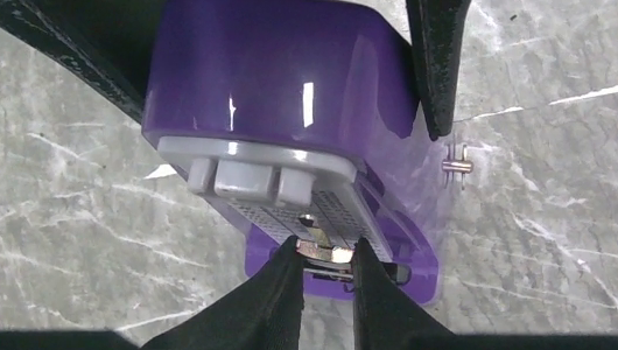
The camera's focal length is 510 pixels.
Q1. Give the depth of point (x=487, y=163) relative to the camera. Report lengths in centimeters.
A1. Around 26 cm.

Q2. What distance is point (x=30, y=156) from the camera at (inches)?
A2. Around 12 in.

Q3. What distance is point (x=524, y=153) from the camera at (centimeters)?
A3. Around 26 cm.

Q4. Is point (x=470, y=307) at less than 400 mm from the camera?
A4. Yes.

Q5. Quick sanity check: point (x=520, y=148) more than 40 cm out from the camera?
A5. No.

